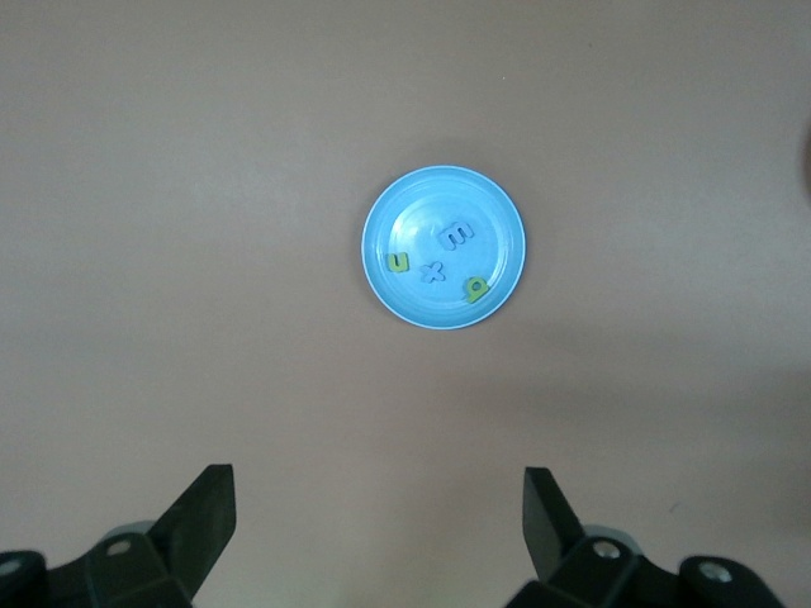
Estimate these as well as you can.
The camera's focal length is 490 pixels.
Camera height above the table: 63.1 cm
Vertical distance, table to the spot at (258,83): 0.0 cm
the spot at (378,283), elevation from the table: 1.7 cm
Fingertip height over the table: 47.6 cm
